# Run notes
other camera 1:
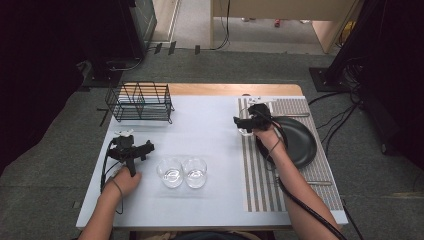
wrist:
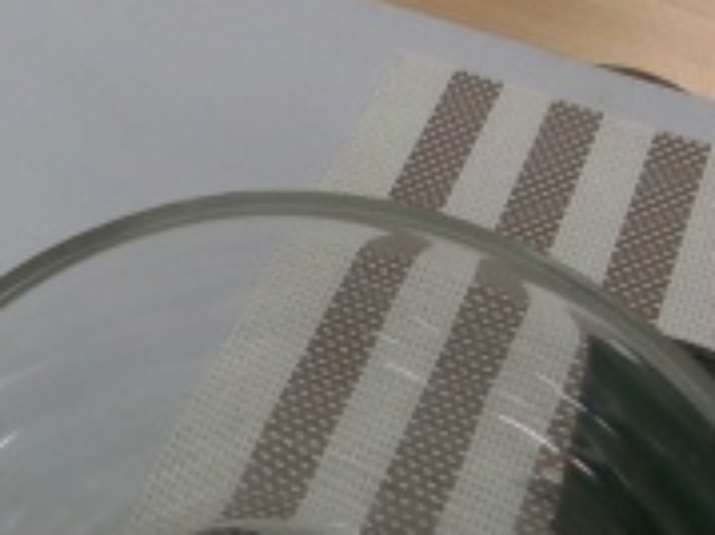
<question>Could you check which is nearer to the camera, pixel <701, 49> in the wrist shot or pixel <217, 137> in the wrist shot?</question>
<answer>Pixel <217, 137> in the wrist shot is closer.</answer>
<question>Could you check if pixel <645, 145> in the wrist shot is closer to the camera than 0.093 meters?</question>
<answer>No.</answer>
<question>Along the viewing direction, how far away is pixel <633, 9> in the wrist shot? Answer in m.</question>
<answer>Looks like 0.266 meters.</answer>
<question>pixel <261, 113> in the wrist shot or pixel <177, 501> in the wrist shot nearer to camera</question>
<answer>The nearer one is pixel <177, 501> in the wrist shot.</answer>
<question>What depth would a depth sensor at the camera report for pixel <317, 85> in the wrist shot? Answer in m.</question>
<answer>Maybe 0.208 meters.</answer>
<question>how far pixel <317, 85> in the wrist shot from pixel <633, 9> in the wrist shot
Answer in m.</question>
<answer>My estimate is 0.106 meters.</answer>
